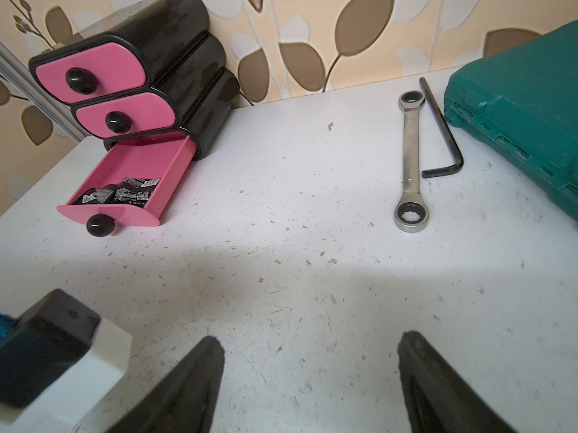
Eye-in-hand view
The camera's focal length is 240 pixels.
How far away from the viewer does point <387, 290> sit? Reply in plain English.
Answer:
That's 8.4 inches.
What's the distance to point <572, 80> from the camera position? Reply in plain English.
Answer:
Estimated at 8.5 inches.
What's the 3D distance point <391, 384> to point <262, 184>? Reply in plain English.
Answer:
That's roughly 10.4 inches.
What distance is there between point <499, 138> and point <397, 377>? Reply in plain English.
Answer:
Roughly 9.4 inches.
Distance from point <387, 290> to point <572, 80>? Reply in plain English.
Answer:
Around 10.5 inches.
